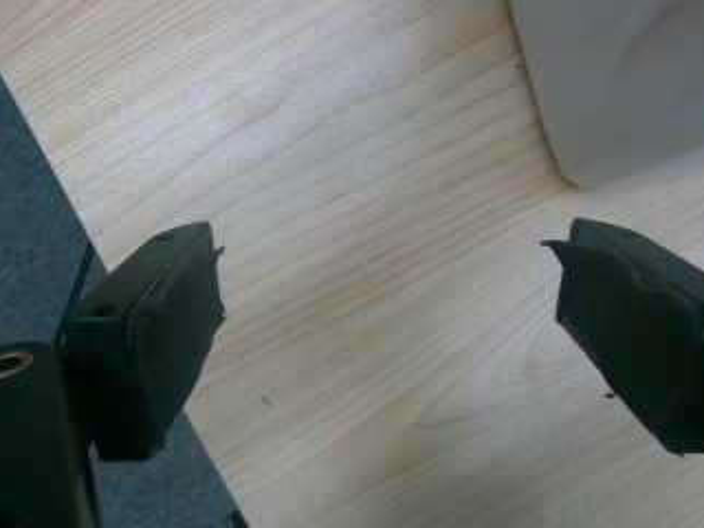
Query: Depth reading at the point at (x=346, y=67)?
Result: 180 mm
Query: I wonder if the point at (x=168, y=119) is further away from the camera than the point at (x=672, y=348).
Result: Yes
Query: depth from camera for the point at (x=23, y=271)
Result: 914 mm
Query: Please tell me the depth of the point at (x=240, y=322) as seen from the camera.
Result: 177 mm
Query: Between the point at (x=346, y=67) and the point at (x=168, y=119), what's the distance?
Result: 70 mm
Query: Looking at this photo, what's the depth of the point at (x=31, y=113)?
Result: 182 mm
